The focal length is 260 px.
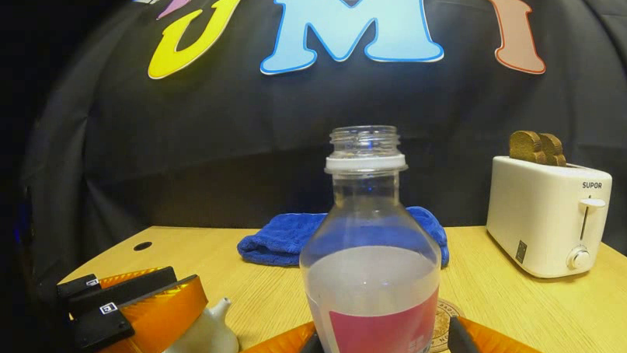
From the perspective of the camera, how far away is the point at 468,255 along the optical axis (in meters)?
0.295

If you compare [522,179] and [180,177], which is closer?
[522,179]

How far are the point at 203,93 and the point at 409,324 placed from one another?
1.961 feet

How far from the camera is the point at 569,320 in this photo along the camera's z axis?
0.095m

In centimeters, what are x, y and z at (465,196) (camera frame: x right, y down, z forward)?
(28.5, 3.5, 40.0)

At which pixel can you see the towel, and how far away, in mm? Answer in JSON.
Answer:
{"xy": [276, 238], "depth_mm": 371}

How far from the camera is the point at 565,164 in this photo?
20.3 centimetres

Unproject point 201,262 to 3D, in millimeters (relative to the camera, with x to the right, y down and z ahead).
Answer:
(-212, 156, 388)

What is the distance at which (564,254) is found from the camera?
15.5cm

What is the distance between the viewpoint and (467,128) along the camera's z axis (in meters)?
0.381

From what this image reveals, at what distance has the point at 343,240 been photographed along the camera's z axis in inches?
3.22

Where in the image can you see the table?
(587, 319)

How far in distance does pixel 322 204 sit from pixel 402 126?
221 millimetres

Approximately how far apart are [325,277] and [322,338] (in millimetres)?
44

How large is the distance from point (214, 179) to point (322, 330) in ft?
1.653

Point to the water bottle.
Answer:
(370, 296)

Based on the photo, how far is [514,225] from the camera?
24.3 cm

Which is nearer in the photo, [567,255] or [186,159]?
[567,255]

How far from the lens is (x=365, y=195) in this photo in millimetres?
84

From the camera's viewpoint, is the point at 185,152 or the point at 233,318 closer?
the point at 233,318
